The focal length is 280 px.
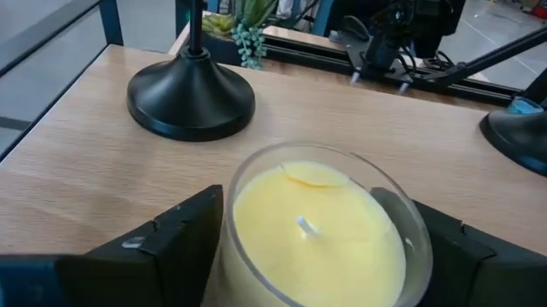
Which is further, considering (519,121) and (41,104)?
(41,104)

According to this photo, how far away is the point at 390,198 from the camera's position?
0.306 feet

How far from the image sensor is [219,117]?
0.138 meters

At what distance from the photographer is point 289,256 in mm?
71

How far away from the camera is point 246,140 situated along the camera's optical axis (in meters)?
0.143

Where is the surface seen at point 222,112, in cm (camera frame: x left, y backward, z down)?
(2.5, -14.0, -2.0)

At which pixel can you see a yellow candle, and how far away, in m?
[318, 226], 0.078 m

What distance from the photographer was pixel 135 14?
8.305 ft

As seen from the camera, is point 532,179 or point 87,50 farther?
point 87,50

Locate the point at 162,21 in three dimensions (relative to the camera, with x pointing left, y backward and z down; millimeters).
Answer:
(1003, -2539, -1195)

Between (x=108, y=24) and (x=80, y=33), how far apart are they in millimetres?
2497

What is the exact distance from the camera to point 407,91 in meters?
0.578

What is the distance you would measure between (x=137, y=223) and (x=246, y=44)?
39.7cm

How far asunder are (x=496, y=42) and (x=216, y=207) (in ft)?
16.587

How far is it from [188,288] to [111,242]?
0.89 inches

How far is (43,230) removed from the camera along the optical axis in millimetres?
90

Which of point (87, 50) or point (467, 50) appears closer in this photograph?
point (87, 50)

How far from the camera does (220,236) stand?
0.303ft
